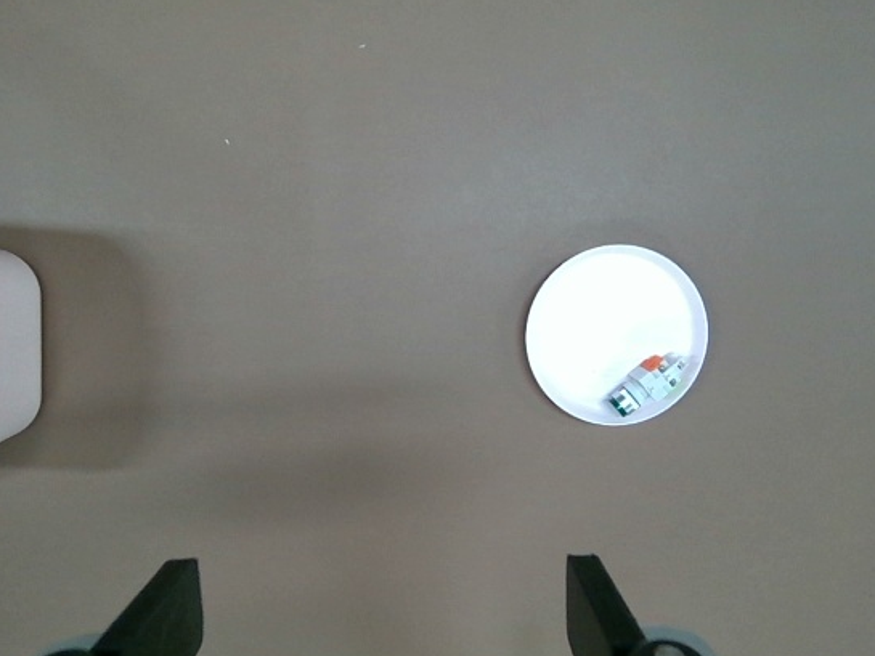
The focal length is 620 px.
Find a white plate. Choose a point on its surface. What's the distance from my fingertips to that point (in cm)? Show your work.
Where the fingertips would meet: at (383, 568), depth ≈ 16.4 cm
White plate: at (618, 307), depth ≈ 64.0 cm
Ahead = object depth − fingertip depth = 64.0 − 16.4 = 47.6 cm
Right of the fingertips ≈ 21.1 cm
Down from the fingertips ≈ -9.6 cm
Distance = √(ahead² + right² + down²) = √(47.6² + 21.1² + (-9.6)²) = 52.9 cm
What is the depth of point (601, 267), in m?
0.636
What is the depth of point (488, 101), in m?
0.626
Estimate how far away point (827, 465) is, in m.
0.660
